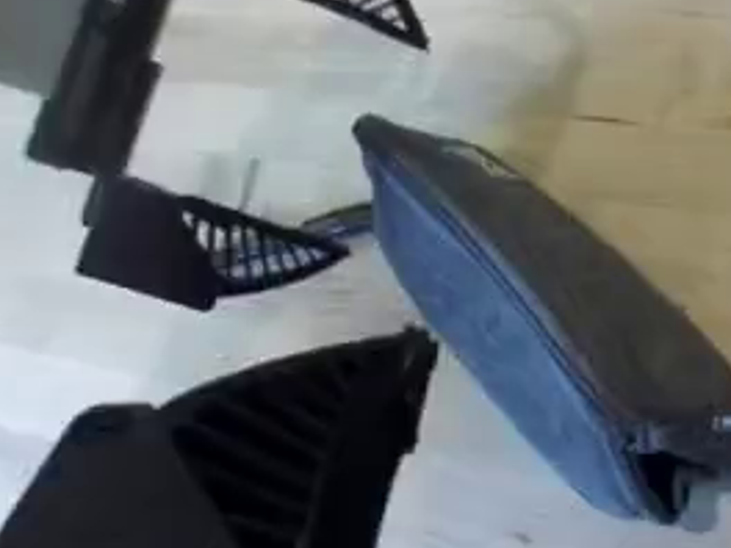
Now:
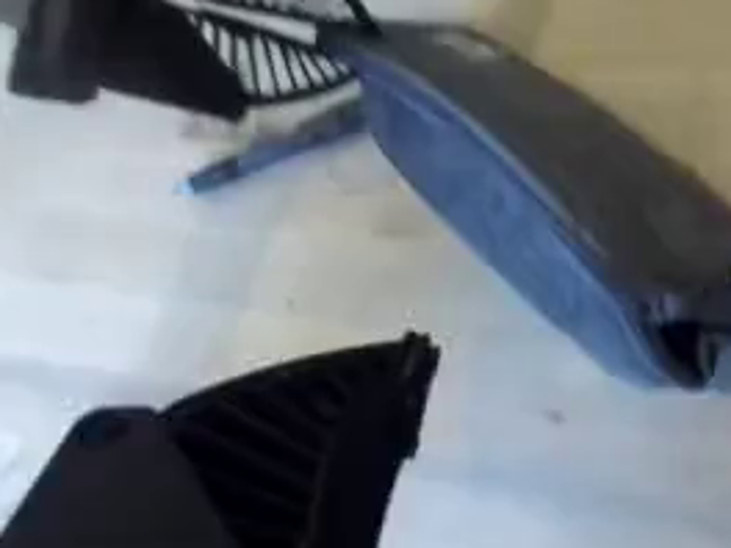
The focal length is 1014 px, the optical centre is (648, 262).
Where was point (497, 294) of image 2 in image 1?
[477, 409]
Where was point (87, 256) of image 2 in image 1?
[68, 327]
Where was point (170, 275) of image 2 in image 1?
[150, 355]
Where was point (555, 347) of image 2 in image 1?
[529, 467]
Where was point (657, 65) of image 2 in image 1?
[657, 206]
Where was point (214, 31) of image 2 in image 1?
moved
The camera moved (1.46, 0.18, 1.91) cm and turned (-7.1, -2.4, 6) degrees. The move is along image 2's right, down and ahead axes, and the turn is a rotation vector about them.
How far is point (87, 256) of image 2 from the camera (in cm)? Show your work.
Match in image 1: (68, 327)
Lens distortion: small
With the camera's turn undone = (68, 327) rotated by (7.1, 2.4, -6) degrees = (128, 258)
Shift in x = 128 − 87 = 41 px
Pixels from centre = 128 − 648 = -520 px
Depth = (focal length × move right − pixels from centre × move ahead) / shift = (1014 × 1.46 − (-520) × 1.91) / 41 = (1480.44 − (-993.2)) / 41 = 2473.64 / 41 = 60.3 cm
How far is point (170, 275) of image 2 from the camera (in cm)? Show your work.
Match in image 1: (150, 355)
Lens distortion: small
With the camera's turn undone = (150, 355) rotated by (7.1, 2.4, -6) degrees = (210, 277)
Shift in x = 210 − 170 = 40 px
Pixels from centre = 210 − 648 = -438 px
Depth = (focal length × move right − pixels from centre × move ahead) / shift = (1014 × 1.46 − (-438) × 1.91) / 40 = (1480.44 − (-836.58)) / 40 = 2317.02 / 40 = 57.9 cm
